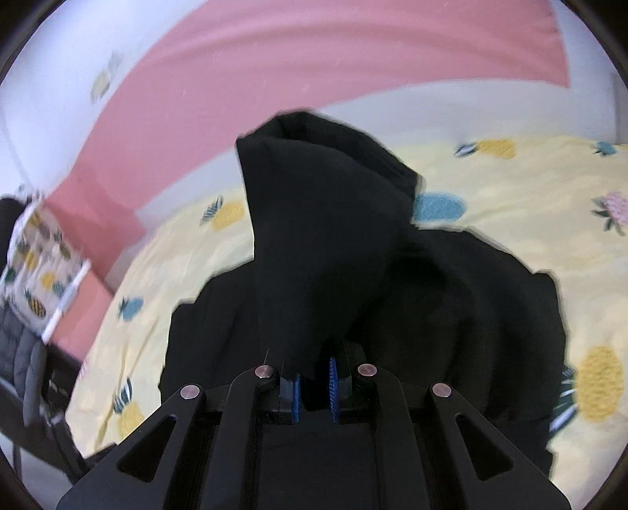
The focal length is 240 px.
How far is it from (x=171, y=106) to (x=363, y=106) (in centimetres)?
55.2

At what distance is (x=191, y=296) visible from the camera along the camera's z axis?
1.652ft

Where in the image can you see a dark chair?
(23,372)

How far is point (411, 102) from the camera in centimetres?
43.9

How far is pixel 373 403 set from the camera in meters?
0.065

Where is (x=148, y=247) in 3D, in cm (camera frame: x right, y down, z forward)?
(-63.9, -6.4, 78.6)

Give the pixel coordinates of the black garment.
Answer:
(325, 219)

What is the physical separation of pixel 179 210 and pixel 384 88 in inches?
31.95

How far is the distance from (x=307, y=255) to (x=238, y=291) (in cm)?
30.7

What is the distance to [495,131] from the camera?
1.354ft

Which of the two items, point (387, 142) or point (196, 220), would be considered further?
point (196, 220)

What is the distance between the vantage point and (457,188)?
0.402 meters

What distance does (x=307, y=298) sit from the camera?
0.335 ft

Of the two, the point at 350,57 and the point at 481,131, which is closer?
the point at 350,57

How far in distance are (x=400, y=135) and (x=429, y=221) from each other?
10.75 inches

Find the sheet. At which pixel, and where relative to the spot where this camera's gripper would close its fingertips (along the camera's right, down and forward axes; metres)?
(510, 204), offset (0.367, -0.147, 0.198)

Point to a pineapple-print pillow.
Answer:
(39, 258)

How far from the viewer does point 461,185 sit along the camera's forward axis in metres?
0.401

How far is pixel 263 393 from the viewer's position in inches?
2.92

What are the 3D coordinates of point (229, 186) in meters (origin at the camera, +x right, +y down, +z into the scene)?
(-0.267, -0.247, 0.714)
